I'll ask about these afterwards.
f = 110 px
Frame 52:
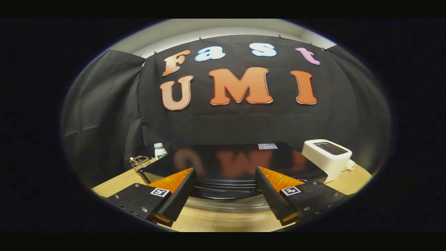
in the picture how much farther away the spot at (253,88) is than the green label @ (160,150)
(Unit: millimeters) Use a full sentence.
The depth gap between the green label @ (160,150) and the farther spot at (253,88) is 258 mm.
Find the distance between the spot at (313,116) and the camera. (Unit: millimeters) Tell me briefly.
The camera depth at the spot at (313,116) is 611 mm.
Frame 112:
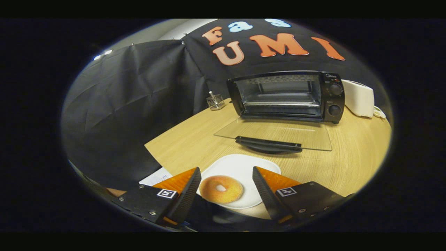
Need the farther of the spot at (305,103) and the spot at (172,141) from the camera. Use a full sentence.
Of the spot at (305,103) and the spot at (172,141), the one with the larger depth is the spot at (172,141).
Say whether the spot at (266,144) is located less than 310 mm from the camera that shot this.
Yes.
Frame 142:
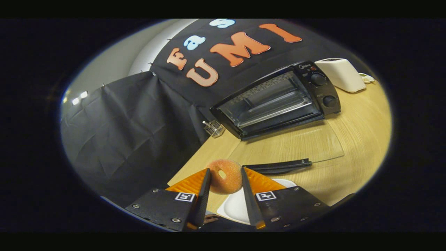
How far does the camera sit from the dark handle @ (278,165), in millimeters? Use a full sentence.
The distance from the camera to the dark handle @ (278,165) is 199 mm.
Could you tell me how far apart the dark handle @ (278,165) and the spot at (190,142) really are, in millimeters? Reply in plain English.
Straight-line distance, the dark handle @ (278,165) to the spot at (190,142): 1044 mm.
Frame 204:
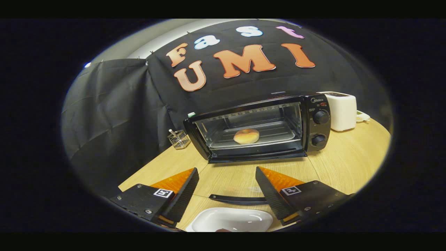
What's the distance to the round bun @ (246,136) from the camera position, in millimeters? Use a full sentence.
Along the camera's viewing axis, the round bun @ (246,136) is 301 mm out.
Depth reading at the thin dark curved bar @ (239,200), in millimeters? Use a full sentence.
The camera sees the thin dark curved bar @ (239,200) at a depth of 183 mm.
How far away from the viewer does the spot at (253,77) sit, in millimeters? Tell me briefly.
The depth of the spot at (253,77) is 710 mm.
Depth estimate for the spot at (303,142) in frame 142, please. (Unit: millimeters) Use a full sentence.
From the lens, the spot at (303,142) in frame 142 is about 239 mm away.
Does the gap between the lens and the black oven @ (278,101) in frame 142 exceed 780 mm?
No.
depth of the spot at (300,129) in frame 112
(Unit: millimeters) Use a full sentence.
The spot at (300,129) in frame 112 sits 289 mm from the camera.
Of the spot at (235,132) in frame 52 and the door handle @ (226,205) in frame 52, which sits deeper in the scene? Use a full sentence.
Comparing how far the spot at (235,132) in frame 52 and the door handle @ (226,205) in frame 52 are from the camera, the farther is the spot at (235,132) in frame 52.
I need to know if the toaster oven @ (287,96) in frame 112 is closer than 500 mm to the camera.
Yes.
